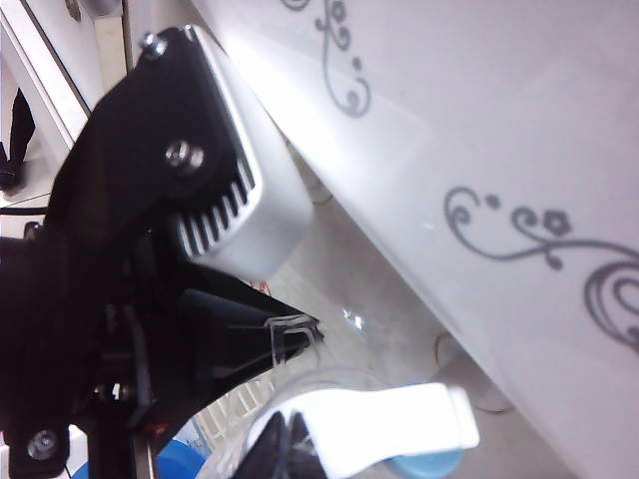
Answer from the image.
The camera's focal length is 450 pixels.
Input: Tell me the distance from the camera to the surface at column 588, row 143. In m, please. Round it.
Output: Around 0.06 metres
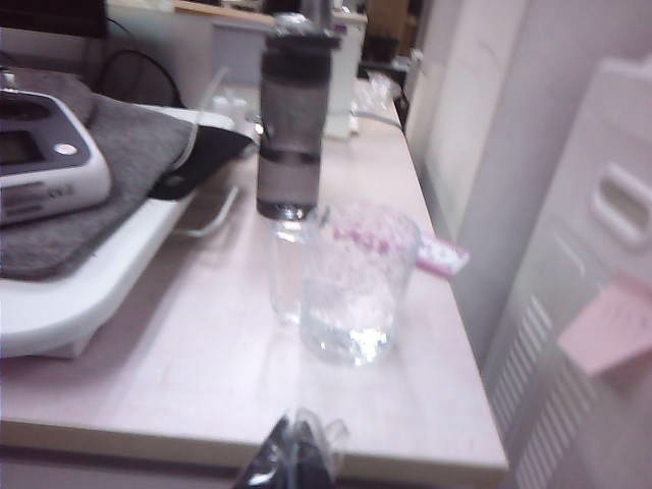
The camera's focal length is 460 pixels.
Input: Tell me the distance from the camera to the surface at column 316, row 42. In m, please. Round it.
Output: Around 0.42 metres
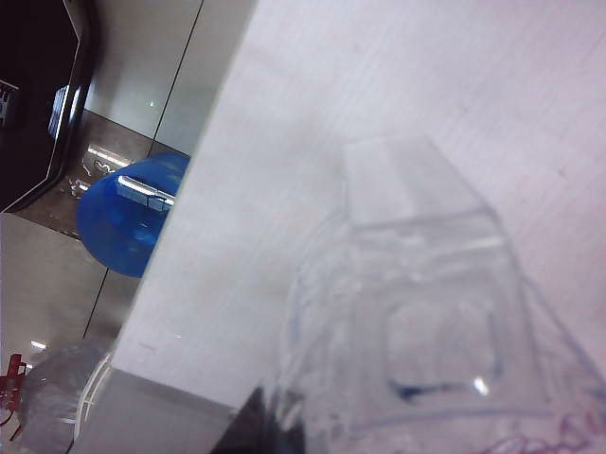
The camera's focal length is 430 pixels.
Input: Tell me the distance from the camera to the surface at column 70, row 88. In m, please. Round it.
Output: Around 0.71 metres
